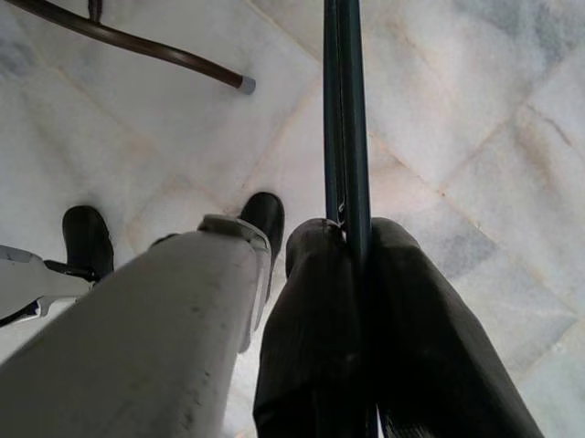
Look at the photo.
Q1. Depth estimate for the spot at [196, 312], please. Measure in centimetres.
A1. Approximately 14.9 centimeters.

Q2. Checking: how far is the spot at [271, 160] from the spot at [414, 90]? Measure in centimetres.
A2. Approximately 25.9 centimeters.

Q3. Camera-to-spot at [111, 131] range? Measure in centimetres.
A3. Approximately 61.6 centimeters.

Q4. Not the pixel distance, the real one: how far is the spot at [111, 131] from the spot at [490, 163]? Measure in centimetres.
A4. Approximately 62.9 centimeters.

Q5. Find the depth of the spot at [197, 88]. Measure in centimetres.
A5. Approximately 60.5 centimeters.

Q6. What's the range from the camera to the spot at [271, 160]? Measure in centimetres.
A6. Approximately 61.4 centimeters.

